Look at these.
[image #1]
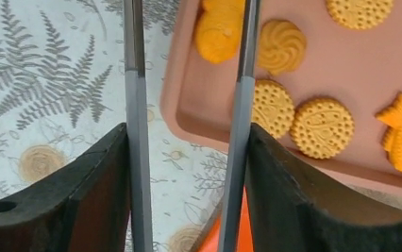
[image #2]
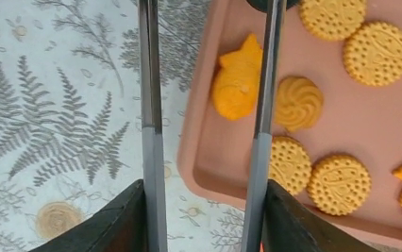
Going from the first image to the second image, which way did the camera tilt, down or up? up
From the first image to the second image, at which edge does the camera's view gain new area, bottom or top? top
